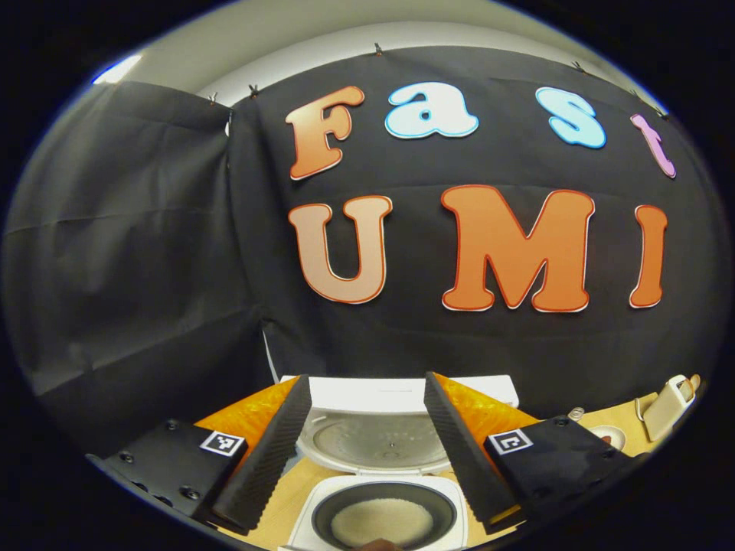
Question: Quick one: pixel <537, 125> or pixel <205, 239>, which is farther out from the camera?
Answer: pixel <205, 239>

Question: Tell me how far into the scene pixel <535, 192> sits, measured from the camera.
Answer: around 412mm

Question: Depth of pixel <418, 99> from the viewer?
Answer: around 489mm

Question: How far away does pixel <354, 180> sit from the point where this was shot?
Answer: around 612mm

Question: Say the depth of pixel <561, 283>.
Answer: around 415mm

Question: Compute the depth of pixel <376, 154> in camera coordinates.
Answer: around 571mm

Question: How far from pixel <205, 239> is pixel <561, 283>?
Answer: around 1019mm

